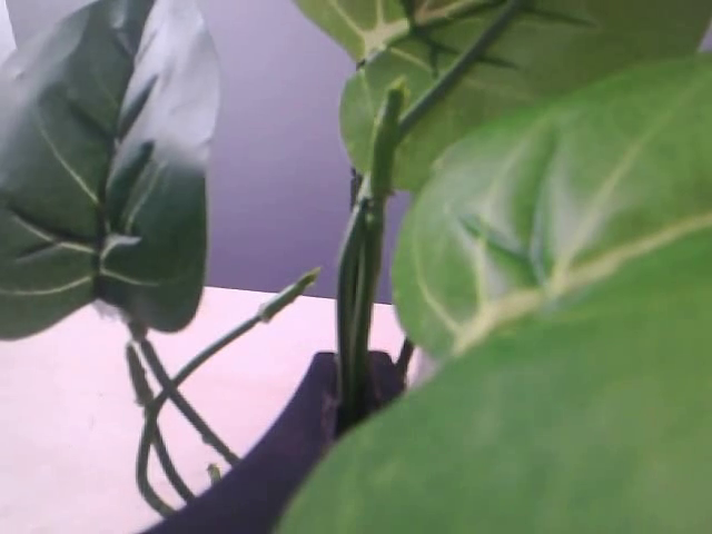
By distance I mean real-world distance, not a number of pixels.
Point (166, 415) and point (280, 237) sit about 506 mm from each other.
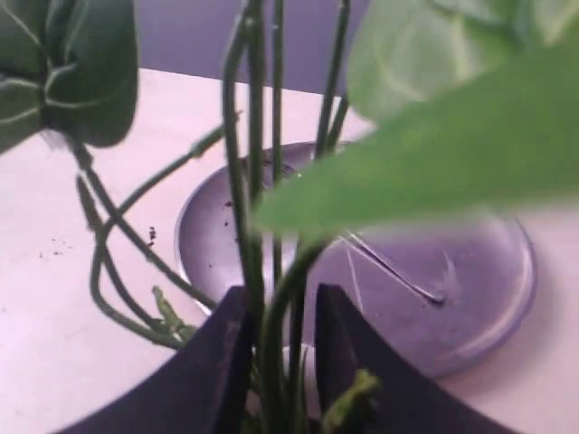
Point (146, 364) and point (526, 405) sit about 209 mm from each other.
